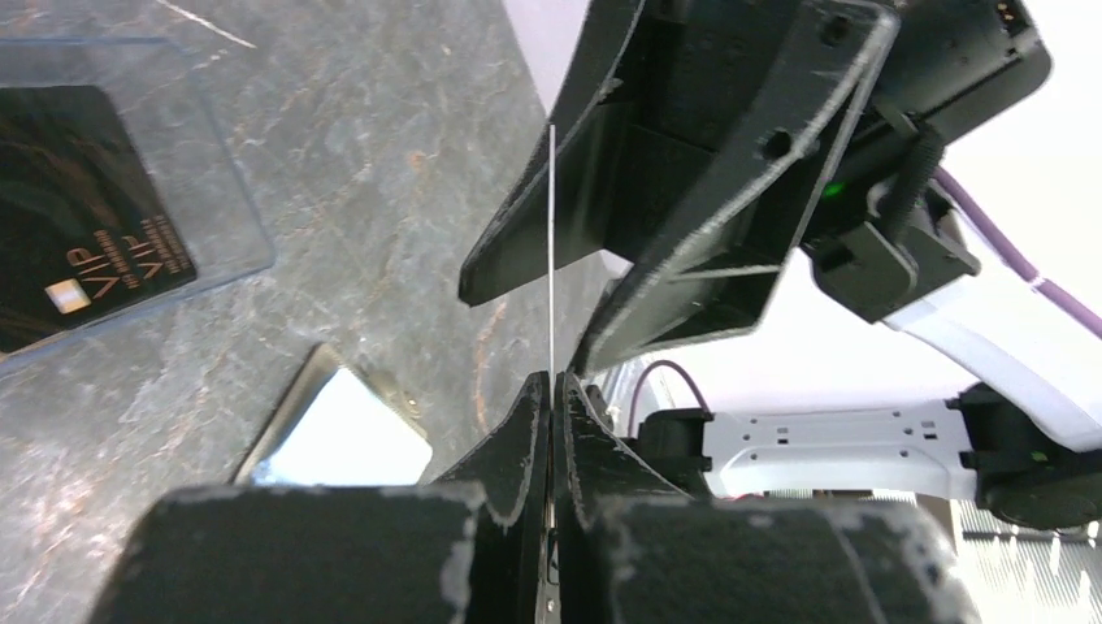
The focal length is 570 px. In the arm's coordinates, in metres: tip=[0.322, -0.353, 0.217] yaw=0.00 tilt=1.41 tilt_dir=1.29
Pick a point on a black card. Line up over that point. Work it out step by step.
Black card: at (94, 254)
Going straight down, the gripper lands at: (152, 440)
Error right in the image: about -0.048 m
Error up in the image: about 0.064 m
Image right, in the arm's axes = (cos(yaw), sin(yaw)) = (cos(0.00), sin(0.00)) = (1.000, 0.000)
Image up, in the arm's axes = (-sin(yaw), cos(yaw)) = (0.000, 1.000)
Move = error right * image right + error up * image up = -0.048 * (1.000, 0.000) + 0.064 * (0.000, 1.000) = (-0.048, 0.064) m
Goal = tip + move = (0.322, -0.353) + (-0.048, 0.064) = (0.274, -0.289) m
Distance to move = sqrt((-0.048)^2 + 0.064^2) = 0.080 m
Lined up before the move (within 0.02 m)? 0.080 >= 0.02, so no
